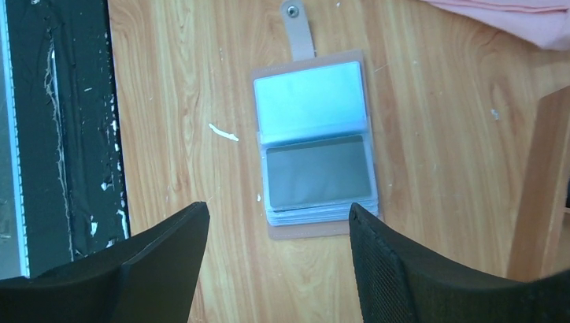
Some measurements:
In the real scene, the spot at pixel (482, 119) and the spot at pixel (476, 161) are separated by 3.6 centimeters, point to point.
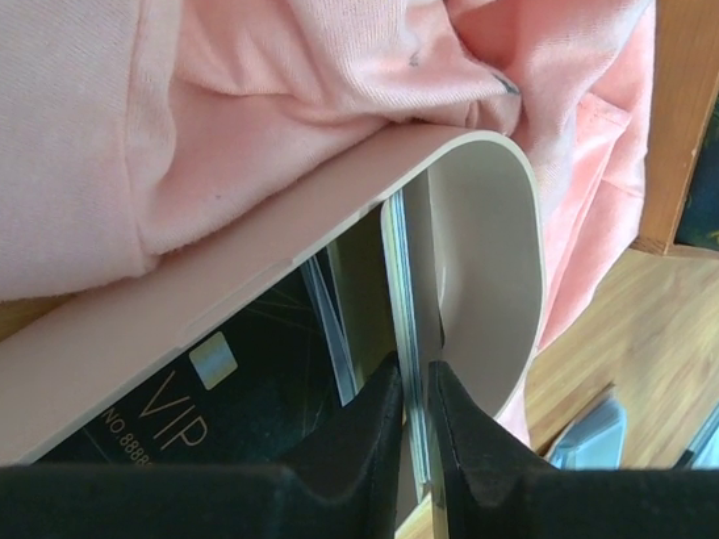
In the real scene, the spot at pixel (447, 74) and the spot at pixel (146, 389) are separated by 9.3 centimeters, point to point.
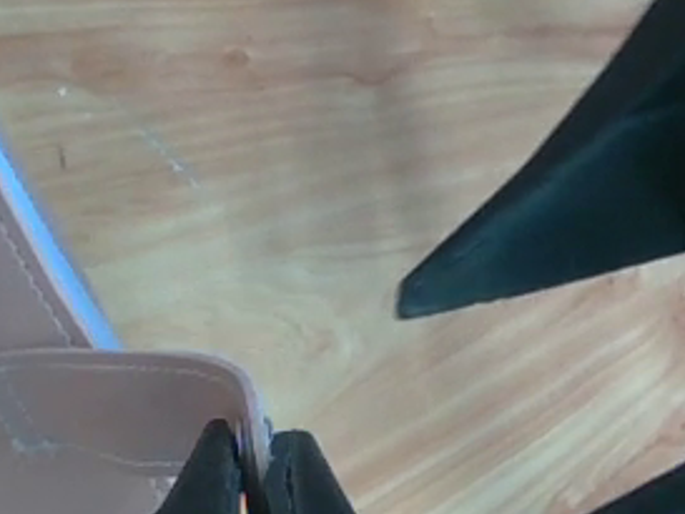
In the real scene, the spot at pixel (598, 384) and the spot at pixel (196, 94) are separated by 22.8 centimeters, point to point.
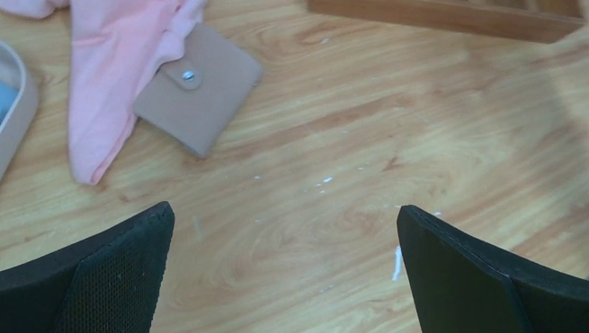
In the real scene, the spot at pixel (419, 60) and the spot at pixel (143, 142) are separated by 31.5 centimeters, point to point.
